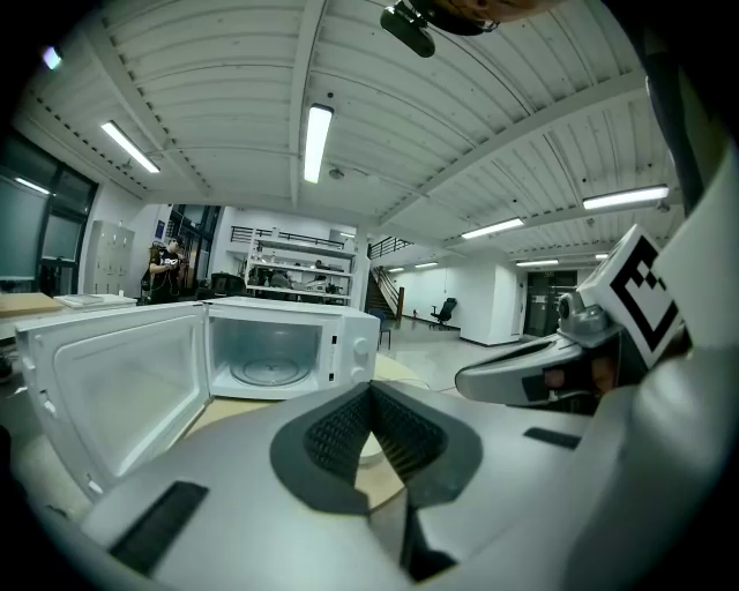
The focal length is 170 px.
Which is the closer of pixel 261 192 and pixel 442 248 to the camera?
pixel 261 192

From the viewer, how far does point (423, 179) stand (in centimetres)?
231.5

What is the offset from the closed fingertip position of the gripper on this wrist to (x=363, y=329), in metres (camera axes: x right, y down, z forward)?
(-0.022, 0.030, 0.320)

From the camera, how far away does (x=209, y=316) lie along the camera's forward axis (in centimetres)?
32.4

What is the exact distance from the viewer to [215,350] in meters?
0.366

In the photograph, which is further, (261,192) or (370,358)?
(261,192)

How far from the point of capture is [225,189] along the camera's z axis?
8.540ft

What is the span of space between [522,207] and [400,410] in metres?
3.869

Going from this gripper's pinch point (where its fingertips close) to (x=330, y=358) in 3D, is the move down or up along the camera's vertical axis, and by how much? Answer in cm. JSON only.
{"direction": "down", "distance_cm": 10.8}

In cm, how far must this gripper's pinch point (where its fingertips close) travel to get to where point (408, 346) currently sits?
404.0

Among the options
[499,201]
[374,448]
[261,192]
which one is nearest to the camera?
[374,448]

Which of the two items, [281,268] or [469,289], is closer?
[281,268]

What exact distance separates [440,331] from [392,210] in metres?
3.559

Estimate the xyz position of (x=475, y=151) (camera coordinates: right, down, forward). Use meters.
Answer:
(1.248, -1.697, 1.505)

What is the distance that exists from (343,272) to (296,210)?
5.476 ft

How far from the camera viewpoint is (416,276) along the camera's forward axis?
18.456 ft

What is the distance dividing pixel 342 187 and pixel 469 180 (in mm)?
2060

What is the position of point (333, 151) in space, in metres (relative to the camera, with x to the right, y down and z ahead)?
(-0.468, -1.914, 1.898)

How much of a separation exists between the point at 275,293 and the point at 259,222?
129.86 inches

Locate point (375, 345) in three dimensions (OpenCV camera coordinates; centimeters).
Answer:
(1.9, 12.9, 44.3)

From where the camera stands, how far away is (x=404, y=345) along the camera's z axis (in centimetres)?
390.5

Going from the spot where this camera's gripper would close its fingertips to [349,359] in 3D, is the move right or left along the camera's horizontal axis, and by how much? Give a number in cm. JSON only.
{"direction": "left", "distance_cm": 5.6}

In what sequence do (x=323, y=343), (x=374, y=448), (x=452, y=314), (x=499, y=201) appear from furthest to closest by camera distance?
1. (x=452, y=314)
2. (x=499, y=201)
3. (x=323, y=343)
4. (x=374, y=448)

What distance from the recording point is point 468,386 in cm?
12.2

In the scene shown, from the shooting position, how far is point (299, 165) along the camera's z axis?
1.987m

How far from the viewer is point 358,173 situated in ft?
7.068

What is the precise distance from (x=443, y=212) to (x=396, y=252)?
2.330 m
